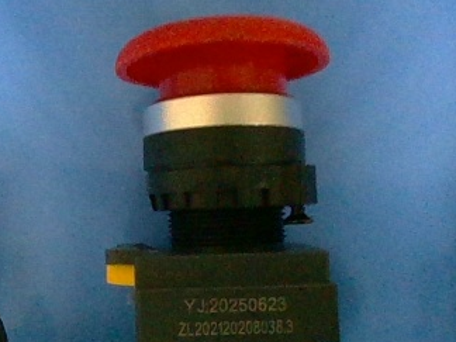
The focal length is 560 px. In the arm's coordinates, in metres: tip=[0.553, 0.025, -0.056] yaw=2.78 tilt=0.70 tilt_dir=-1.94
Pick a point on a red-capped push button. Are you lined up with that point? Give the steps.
Red-capped push button: at (221, 276)
Where the gripper would land if it went straight down: (220, 318)
Gap right in the picture ≈ -0.001 m
Gap up in the picture ≈ 0.007 m
Picture right, in the arm's axes = (cos(yaw), sin(yaw)) = (cos(2.78), sin(2.78)) = (-0.935, 0.354)
Picture up, in the arm's axes = (-sin(yaw), cos(yaw)) = (-0.354, -0.935)
Move = gap right × picture right + gap up × picture up = -0.001 × (-0.935, 0.354) + 0.007 × (-0.354, -0.935) = (-0.002, -0.007) m
New position = tip + move = (0.553, 0.025) + (-0.002, -0.007) = (0.551, 0.018) m
Distance to move = √((-0.002)² + (-0.007)²) = 0.007 m
Lined up (within 0.02 m)? 0.007 < 0.02, so yes
